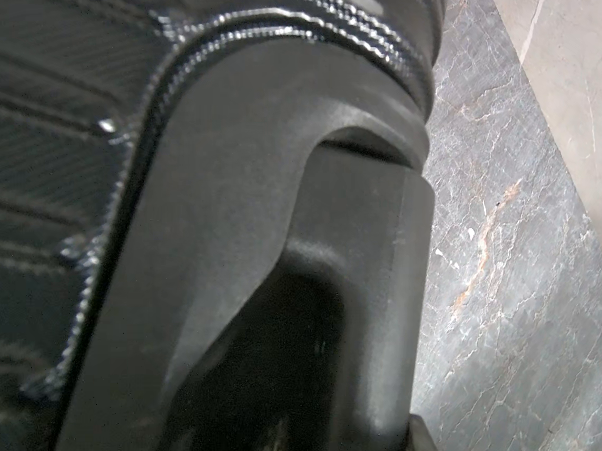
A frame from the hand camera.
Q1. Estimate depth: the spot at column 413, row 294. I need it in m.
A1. 0.077 m

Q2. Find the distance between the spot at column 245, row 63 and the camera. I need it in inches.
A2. 2.8 in

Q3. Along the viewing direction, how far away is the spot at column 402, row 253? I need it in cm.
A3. 7.7 cm

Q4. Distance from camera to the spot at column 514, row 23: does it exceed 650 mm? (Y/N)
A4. N

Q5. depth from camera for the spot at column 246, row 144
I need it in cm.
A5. 6.9 cm

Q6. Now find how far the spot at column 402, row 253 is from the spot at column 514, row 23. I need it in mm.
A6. 527 mm

